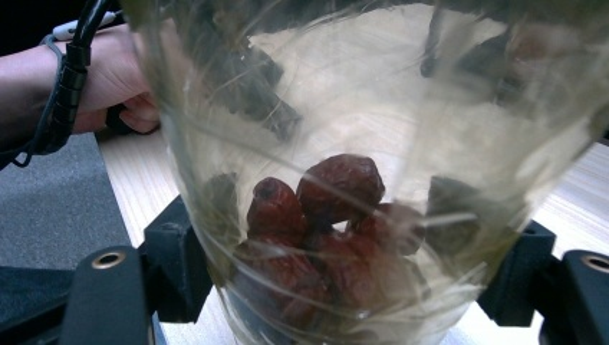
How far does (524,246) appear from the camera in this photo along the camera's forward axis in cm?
6.8

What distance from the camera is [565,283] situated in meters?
0.060

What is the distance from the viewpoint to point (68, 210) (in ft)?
3.524

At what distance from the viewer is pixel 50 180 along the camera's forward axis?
3.908 feet

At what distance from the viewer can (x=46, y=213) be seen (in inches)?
41.82

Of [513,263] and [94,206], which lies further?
[94,206]

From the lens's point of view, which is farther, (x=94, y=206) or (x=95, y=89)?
(x=94, y=206)

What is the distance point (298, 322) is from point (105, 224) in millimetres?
1179

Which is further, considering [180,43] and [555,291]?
[180,43]

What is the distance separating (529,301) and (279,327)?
57mm

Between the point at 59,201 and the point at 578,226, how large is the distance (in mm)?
1387

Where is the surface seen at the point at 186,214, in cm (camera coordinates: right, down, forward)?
(-2.9, 1.1, 7.7)

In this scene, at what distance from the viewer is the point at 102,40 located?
19.7 centimetres

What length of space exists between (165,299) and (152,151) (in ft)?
0.602

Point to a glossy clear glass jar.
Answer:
(345, 178)

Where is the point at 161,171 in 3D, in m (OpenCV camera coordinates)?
(-0.097, 0.000, 0.213)

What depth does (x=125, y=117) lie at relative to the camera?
23.1 centimetres

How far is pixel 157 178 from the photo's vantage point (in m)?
0.207
